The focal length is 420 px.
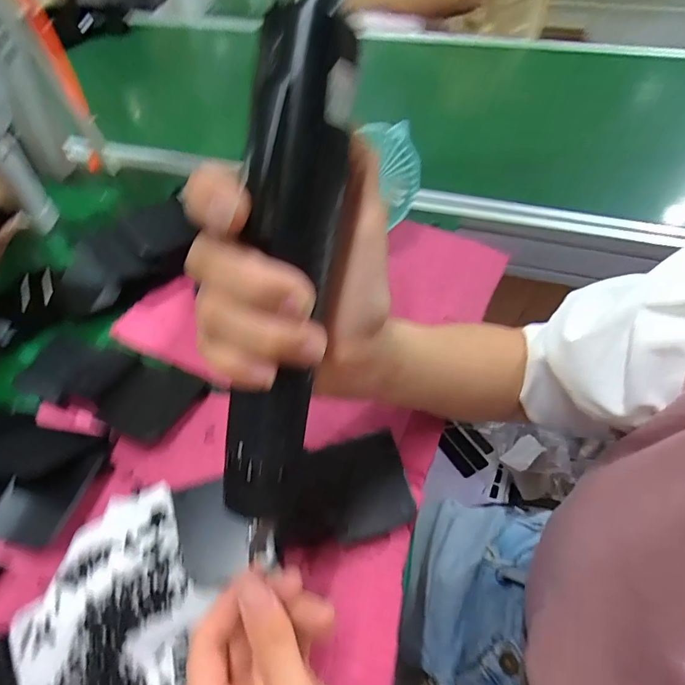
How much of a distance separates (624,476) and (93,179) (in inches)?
29.01

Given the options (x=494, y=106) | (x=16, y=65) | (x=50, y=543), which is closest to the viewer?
(x=50, y=543)

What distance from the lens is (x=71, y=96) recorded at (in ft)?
1.825

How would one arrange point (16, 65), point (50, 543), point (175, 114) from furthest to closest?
point (175, 114) → point (16, 65) → point (50, 543)

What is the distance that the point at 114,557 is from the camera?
10.56 inches

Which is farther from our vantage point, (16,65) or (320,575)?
(16,65)

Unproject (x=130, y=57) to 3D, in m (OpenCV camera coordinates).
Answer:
(-0.537, -0.707, 1.053)

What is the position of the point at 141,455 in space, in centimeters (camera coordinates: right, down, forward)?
(-15.8, 9.0, 31.3)

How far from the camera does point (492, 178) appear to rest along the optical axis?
1080 mm

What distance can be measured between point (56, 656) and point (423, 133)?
3.378 feet

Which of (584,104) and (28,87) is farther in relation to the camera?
(584,104)

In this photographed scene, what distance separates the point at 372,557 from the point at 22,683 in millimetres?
224

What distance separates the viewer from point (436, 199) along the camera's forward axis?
1.906 ft

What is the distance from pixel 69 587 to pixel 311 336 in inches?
9.98

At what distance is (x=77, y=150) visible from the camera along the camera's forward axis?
0.596 m

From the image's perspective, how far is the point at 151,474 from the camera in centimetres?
30.5

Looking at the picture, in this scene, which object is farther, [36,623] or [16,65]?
[16,65]

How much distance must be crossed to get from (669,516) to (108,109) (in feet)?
4.752

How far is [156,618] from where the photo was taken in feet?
0.812

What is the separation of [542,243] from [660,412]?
1.141 feet

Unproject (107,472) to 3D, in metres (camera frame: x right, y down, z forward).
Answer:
(-0.182, 0.102, 0.304)

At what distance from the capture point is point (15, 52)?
483mm

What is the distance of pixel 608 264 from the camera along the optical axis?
0.557 metres
